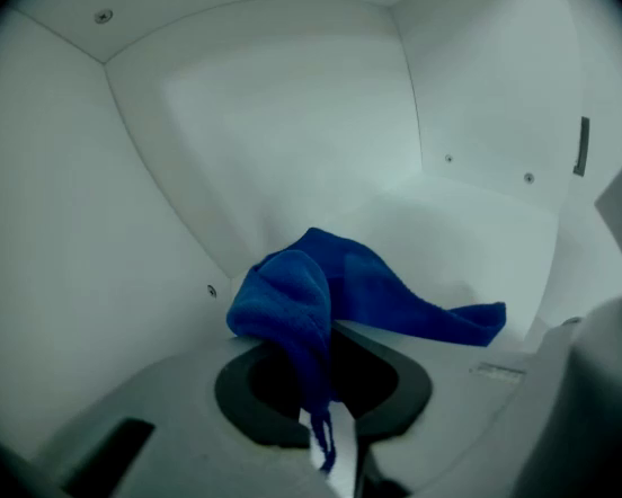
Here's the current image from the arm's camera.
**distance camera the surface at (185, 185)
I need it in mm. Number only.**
153

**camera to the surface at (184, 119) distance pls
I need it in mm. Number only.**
120

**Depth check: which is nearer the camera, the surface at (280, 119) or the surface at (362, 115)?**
surface at (280, 119)

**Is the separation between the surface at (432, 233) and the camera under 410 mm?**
Yes

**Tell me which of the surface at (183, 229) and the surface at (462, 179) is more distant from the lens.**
surface at (462, 179)

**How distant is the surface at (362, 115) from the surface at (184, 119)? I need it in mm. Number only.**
217

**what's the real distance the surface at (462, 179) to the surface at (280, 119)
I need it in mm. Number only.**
294

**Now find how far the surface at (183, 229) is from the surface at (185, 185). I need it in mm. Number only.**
50

